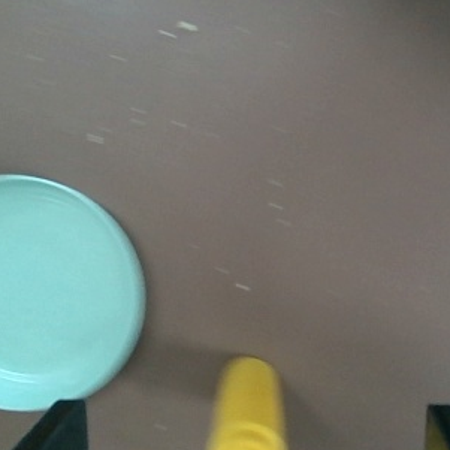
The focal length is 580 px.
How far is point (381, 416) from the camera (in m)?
0.53
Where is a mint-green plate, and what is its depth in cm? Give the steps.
Position in the image: (18, 293)
Endpoints: (17, 175), (17, 408)
Span in the image = 408 − 175 = 233 px
Actual span ≈ 19.7 cm
Distance from the camera = focal length × actual span / span in the image = 580 × 19.7 / 233 = 49.0 cm
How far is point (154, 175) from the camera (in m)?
0.50
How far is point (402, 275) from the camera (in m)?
0.52
